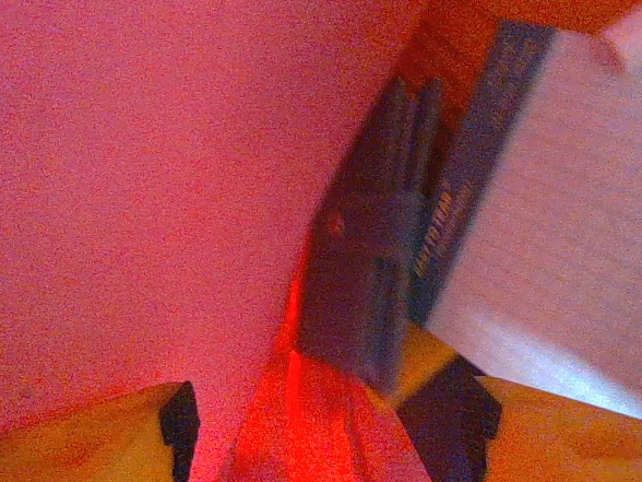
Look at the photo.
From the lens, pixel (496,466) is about 0.077 m away.
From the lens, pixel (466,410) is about 0.090 m away.
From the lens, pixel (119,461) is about 0.061 m away.
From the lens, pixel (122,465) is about 0.062 m away.
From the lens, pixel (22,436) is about 0.066 m away.
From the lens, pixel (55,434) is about 0.069 m away.
